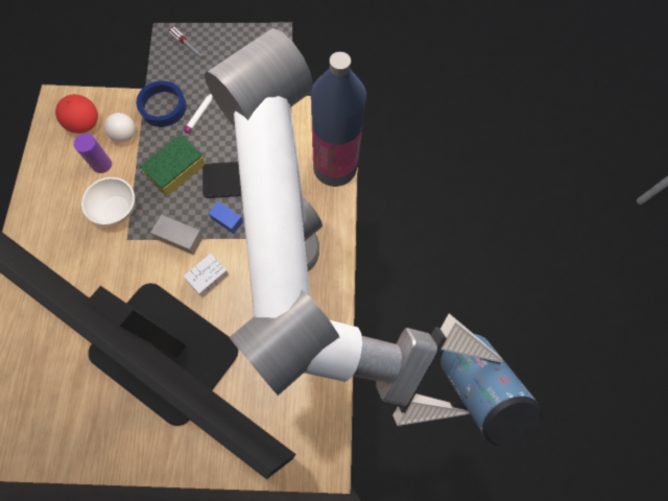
Q: If I'm looking through this camera, how far away is the monitor at 191,353, in mm? Number only.
A: 893
Q: What's the distance to the ball at 119,127 from the camera position, in mm? Number only.
A: 995
Q: So how far is the block at 225,217 from the point at 637,236, in mm? Number only.
A: 1747
